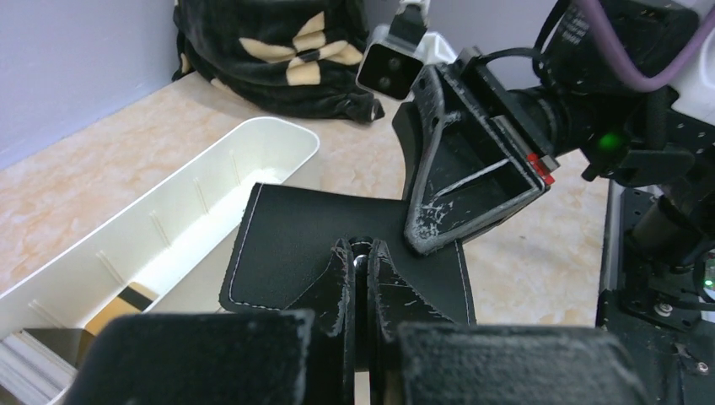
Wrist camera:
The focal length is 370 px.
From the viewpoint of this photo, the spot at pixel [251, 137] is 17 in away.
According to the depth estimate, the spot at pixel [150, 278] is 14 in from the camera.
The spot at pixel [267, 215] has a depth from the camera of 6 in.
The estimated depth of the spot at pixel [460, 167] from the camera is 8 in.
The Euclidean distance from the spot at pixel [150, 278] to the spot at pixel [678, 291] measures 21 in.
